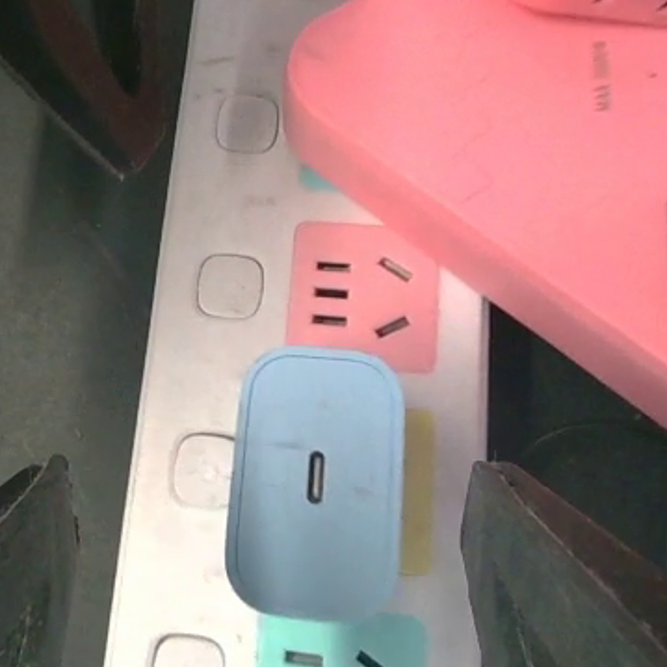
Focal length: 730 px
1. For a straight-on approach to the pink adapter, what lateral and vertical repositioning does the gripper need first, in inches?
Right: 1.9 in, then up: 1.4 in.
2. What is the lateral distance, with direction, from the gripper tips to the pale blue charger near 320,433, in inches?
Right: 0.3 in.
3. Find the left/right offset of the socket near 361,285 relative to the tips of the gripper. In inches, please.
Right: 0.8 in.
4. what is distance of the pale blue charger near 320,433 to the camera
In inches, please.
Roughly 4.7 in.
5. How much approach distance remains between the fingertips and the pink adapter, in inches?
Roughly 2.8 in.
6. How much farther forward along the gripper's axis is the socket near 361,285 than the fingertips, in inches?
Roughly 3.0 in.
